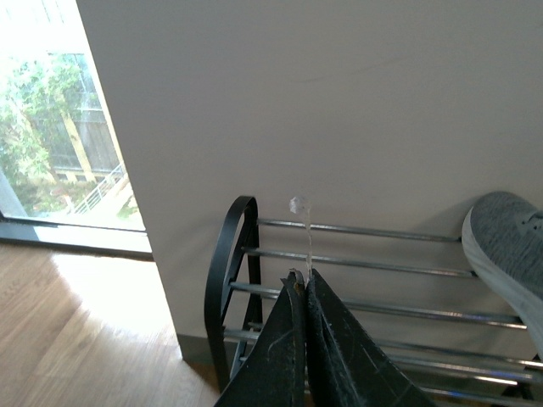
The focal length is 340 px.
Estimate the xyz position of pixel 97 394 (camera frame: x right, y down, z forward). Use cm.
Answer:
(-39.9, 43.1, 77.3)

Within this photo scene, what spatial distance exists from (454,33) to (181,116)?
1.037ft

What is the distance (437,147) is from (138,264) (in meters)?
1.015

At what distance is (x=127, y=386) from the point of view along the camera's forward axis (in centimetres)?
78.6

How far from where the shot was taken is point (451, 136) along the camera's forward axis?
1.267 ft

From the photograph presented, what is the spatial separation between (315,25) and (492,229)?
29.2cm

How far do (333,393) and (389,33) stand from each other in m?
0.358

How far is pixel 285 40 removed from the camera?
1.150 ft

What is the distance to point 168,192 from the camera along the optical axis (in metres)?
0.504

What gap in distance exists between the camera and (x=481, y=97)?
36.1 centimetres

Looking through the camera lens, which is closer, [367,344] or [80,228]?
[367,344]

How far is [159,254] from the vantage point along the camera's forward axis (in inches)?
22.86

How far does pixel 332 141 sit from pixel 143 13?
251 mm

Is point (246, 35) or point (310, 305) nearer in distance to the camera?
point (310, 305)

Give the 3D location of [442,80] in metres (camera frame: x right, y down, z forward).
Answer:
(0.181, -0.135, 0.355)

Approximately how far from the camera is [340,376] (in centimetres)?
6.4

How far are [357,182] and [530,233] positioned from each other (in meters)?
0.188

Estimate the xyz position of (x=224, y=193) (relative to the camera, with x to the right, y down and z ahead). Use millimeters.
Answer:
(-66, -20, 481)

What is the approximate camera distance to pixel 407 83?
361 millimetres

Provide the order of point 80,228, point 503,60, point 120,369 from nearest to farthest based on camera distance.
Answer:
point 503,60
point 120,369
point 80,228

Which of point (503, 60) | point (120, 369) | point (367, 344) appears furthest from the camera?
point (120, 369)

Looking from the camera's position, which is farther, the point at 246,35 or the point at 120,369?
the point at 120,369

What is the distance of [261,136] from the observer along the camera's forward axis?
41.8 cm
